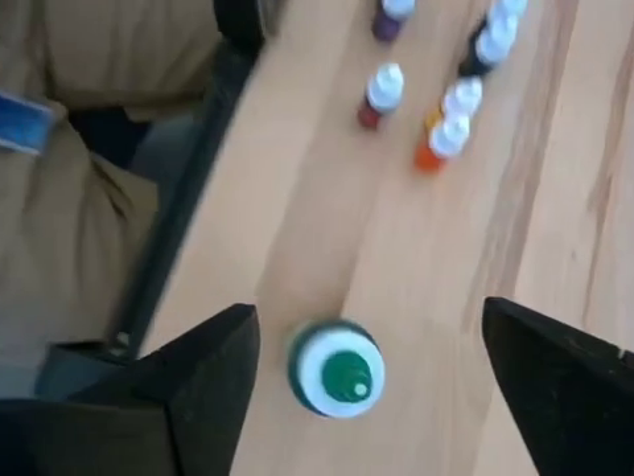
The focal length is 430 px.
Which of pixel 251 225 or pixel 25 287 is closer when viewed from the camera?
pixel 251 225

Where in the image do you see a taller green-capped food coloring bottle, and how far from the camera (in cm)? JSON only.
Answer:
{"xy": [337, 373], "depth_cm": 12.8}

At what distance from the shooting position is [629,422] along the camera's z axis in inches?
2.34

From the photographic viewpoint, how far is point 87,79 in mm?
475

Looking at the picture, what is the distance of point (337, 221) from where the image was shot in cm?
23.4

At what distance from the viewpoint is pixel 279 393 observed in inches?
8.50

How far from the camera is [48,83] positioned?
1.524 feet

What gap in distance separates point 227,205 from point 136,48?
0.34 metres

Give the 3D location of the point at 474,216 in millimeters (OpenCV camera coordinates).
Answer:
(92, -13, 244)

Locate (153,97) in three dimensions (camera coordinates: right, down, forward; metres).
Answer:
(-0.190, -0.164, 0.502)

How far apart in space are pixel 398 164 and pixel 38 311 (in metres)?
0.35

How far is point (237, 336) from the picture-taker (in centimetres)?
8.6

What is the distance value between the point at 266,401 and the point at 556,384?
6.48 inches

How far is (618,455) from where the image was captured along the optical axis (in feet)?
0.20

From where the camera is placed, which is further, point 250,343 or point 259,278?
point 259,278

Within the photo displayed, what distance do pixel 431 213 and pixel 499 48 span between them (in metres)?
0.10

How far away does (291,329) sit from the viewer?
0.22m
